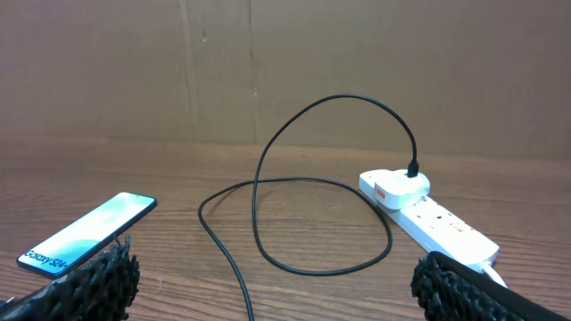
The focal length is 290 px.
> If a cursor that belongs on the phone sat on the white power strip instead, which way would it be off, left or right?
1. left
2. right
2.
> An arrow in the image starts at the white power strip and ends at the phone. Ignoring vertical movement, which way does it point, left or right?
1. left
2. right
1.
